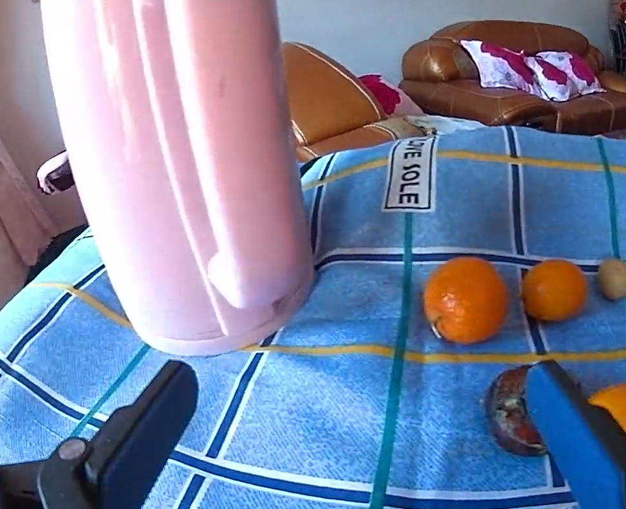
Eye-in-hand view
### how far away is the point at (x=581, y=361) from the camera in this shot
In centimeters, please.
16.9 centimeters

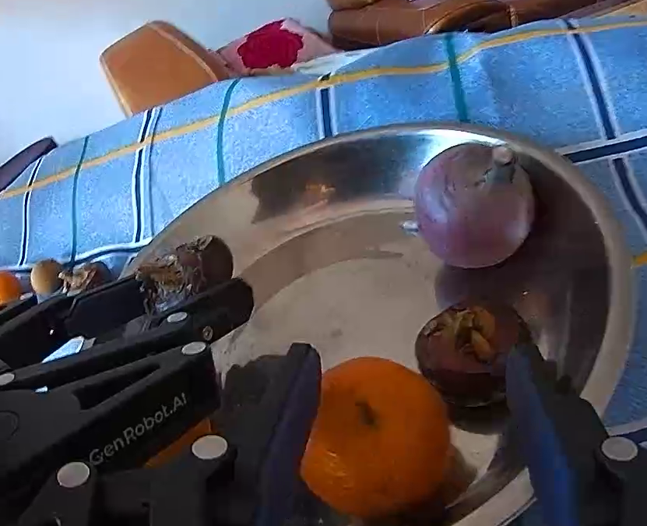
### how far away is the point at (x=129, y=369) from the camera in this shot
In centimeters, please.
11.9 centimeters

